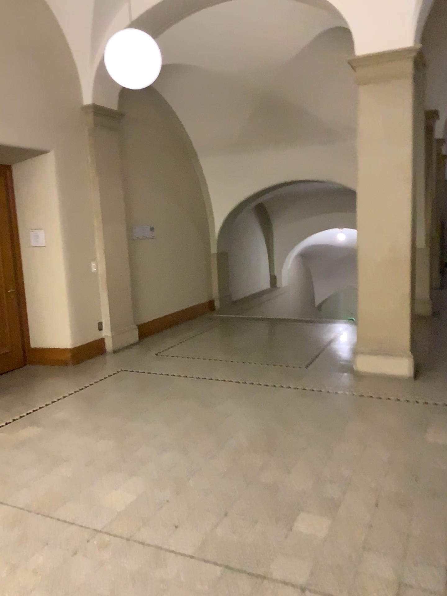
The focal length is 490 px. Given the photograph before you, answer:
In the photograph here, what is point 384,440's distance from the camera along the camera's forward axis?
373 centimetres

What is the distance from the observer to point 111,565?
8.20 ft

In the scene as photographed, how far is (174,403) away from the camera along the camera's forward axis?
15.5 ft

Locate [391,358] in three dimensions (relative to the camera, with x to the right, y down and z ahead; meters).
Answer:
(1.69, 0.67, 4.95)

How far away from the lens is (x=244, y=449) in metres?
3.70

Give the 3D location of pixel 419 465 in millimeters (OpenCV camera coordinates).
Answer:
(1328, 1177, 3334)

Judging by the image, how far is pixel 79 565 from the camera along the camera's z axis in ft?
8.23

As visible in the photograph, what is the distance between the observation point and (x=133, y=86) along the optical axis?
4402 mm

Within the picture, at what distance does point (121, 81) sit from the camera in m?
4.36

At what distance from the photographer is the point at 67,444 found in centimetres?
390

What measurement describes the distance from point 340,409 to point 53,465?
2.40 metres

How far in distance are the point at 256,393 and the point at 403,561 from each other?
8.23 ft

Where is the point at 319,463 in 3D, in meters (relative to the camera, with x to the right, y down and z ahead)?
(0.67, 1.20, 3.44)

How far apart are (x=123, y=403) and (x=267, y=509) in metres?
2.22

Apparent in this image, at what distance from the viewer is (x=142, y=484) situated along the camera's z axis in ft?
10.7

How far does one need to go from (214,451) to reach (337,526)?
119 cm
